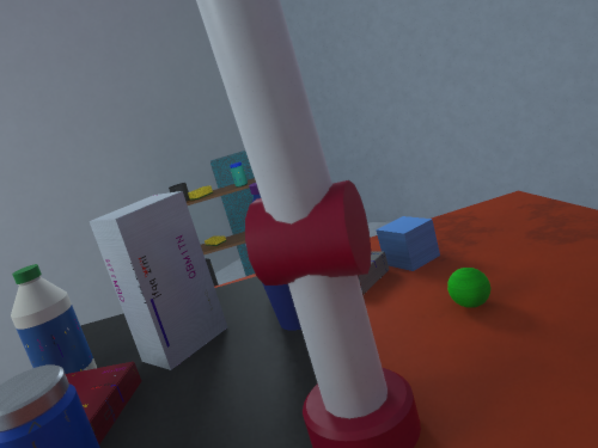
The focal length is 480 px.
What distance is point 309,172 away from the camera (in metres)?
0.309

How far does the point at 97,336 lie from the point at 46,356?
16.2cm

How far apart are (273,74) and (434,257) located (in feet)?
1.512

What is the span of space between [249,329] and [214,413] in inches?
6.37

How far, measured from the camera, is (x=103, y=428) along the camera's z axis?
0.475 meters

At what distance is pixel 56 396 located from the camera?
1.100ft

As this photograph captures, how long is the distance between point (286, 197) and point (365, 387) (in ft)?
0.498

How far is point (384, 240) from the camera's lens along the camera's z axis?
682 millimetres

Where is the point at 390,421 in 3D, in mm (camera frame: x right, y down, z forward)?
(64, 138, 347)

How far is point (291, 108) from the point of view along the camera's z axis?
29.6 centimetres

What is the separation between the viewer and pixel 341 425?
35.3cm

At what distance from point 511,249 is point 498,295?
12.8cm

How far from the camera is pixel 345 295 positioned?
13.22 inches

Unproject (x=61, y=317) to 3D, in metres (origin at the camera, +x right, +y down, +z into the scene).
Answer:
(-0.291, 0.114, 0.575)

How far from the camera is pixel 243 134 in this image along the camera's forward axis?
1.015 feet

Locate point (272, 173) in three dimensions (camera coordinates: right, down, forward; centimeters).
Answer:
(-1.7, -3.3, 30.8)

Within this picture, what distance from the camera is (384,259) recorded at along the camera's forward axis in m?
0.672

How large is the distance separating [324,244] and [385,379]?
14.7cm
